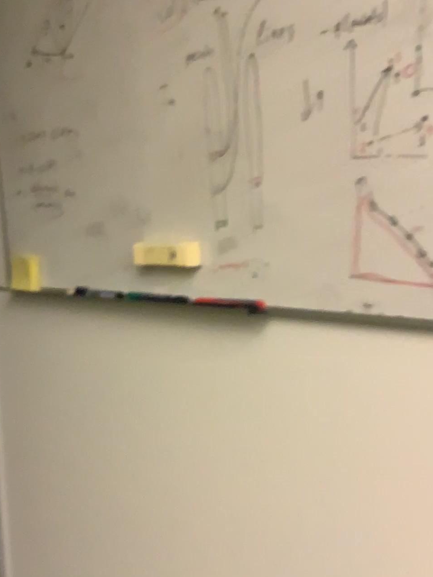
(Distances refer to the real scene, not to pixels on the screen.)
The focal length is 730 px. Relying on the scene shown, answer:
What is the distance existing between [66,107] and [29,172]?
7.5 inches

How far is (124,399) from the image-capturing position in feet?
4.85

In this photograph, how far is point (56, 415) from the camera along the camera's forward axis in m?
1.64

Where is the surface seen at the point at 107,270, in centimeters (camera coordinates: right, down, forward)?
(-22, -4, 144)

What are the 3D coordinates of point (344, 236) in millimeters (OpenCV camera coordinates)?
(188, -77, 1086)

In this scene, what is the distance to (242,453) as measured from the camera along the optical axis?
4.23 ft

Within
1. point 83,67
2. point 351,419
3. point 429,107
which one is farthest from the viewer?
point 83,67

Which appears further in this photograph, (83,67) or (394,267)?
(83,67)

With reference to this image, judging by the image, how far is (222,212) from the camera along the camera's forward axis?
1229mm

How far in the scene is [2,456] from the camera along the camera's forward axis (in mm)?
1819

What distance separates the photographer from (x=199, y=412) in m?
1.35

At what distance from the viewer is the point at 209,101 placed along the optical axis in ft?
4.00

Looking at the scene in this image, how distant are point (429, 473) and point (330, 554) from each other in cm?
24

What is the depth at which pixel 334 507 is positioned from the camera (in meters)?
1.18

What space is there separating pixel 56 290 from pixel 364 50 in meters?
0.84

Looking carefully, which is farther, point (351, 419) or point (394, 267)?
point (351, 419)

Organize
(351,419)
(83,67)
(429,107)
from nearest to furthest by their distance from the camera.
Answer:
(429,107) → (351,419) → (83,67)

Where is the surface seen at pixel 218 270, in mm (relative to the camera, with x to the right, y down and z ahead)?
(4, -31, 1240)

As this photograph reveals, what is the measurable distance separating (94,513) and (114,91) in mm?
900

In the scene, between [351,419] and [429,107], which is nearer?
[429,107]

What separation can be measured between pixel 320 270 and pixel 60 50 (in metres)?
0.73

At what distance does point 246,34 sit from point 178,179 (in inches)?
10.8

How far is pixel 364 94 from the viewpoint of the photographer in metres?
1.04
